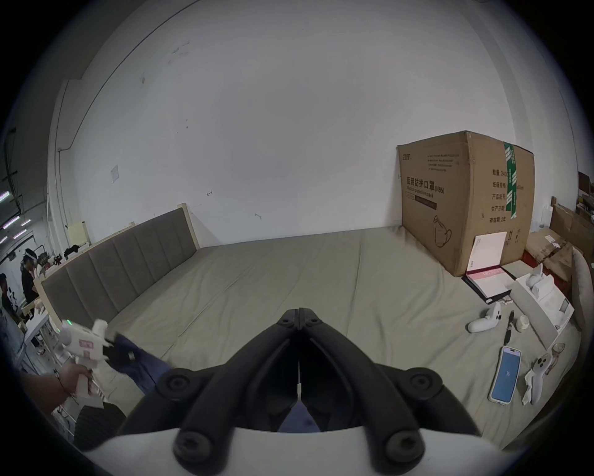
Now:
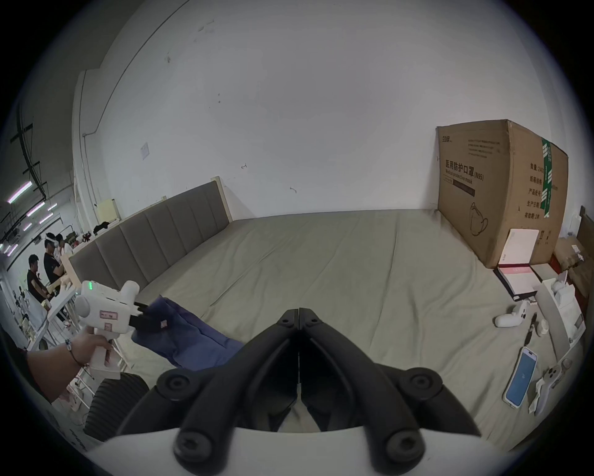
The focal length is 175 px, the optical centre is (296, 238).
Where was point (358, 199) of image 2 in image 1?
[322, 222]
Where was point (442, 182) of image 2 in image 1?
[404, 198]
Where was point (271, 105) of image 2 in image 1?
[237, 132]
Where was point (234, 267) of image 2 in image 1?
[200, 297]
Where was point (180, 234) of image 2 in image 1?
[148, 262]
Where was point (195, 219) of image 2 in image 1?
[162, 247]
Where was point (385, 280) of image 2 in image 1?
[349, 301]
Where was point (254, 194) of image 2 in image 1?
[220, 220]
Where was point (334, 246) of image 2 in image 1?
[298, 271]
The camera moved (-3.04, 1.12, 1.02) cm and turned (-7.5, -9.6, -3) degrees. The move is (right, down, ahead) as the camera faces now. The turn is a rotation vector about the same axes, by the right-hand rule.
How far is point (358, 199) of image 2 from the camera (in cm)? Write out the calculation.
In image 1: (322, 222)
Lens distortion: small
With the camera's turn undone = (322, 222) rotated by (7.5, 9.6, 3) degrees = (355, 200)
Shift in x = 355 - 358 = -3 px, too small to triangulate
Depth ~ 101.8 cm
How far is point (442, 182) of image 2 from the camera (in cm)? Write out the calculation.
In image 1: (404, 198)
Lens distortion: too large to triangulate
Depth ~ 74.3 cm
